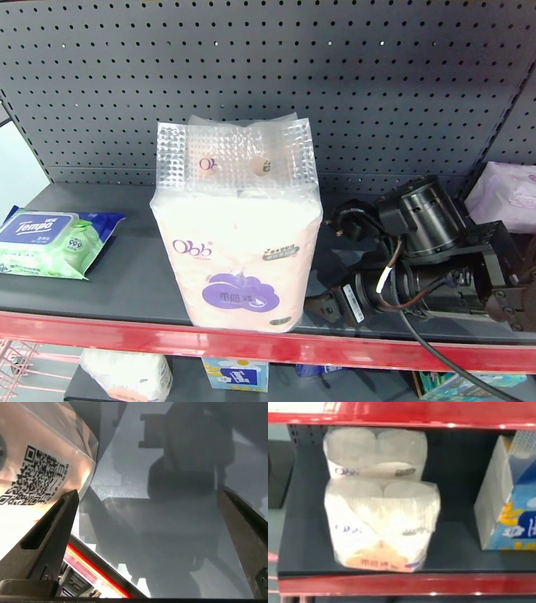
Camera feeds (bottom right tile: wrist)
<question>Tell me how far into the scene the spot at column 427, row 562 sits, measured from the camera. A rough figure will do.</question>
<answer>I'd estimate 27 in.</answer>
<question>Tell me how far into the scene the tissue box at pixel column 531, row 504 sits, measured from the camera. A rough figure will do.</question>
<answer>I'd estimate 22 in.</answer>
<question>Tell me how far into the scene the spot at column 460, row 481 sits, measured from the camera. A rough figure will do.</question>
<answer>I'd estimate 30 in.</answer>
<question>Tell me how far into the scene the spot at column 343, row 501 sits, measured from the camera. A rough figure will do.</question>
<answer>I'd estimate 21 in.</answer>
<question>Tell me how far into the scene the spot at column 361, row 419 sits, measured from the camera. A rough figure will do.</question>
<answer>I'd estimate 12 in.</answer>
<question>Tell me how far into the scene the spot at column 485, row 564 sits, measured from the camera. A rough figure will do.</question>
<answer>I'd estimate 27 in.</answer>
